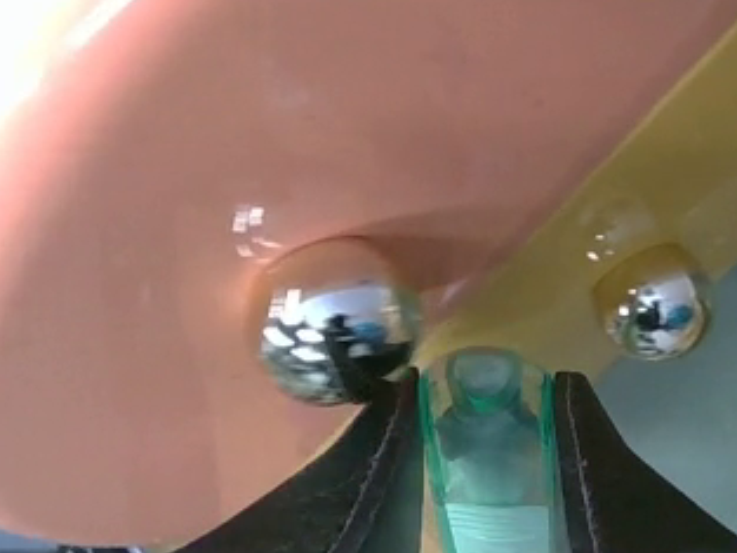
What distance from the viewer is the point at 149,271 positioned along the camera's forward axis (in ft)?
0.383

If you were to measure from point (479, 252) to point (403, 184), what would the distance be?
0.090 ft

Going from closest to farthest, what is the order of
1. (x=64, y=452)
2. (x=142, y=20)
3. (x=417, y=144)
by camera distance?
(x=142, y=20) < (x=417, y=144) < (x=64, y=452)

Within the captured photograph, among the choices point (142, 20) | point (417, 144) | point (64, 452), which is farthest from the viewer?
point (64, 452)

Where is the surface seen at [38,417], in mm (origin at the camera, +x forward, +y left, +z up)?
(132, 43, -19)

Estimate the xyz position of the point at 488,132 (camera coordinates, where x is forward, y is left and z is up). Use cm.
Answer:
(11.8, -1.6, 1.8)

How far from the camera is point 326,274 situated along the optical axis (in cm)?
12.3

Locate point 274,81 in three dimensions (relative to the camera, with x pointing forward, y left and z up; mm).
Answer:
(98, 9, 20)

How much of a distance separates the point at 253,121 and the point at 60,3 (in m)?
0.021

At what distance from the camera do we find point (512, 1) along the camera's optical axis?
0.325 feet

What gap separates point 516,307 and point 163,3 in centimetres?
9.6

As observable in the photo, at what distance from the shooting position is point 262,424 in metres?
0.154

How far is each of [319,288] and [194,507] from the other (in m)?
0.063

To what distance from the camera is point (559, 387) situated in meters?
0.132

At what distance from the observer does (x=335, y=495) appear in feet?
0.317

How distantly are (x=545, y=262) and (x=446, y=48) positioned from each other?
0.204 feet

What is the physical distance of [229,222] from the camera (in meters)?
0.115

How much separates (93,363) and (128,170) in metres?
0.034

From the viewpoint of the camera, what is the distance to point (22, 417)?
5.14 inches

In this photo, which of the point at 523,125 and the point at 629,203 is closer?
the point at 523,125

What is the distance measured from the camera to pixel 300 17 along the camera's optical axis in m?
0.092

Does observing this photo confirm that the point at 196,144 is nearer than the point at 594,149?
Yes

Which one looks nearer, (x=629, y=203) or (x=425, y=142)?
(x=425, y=142)
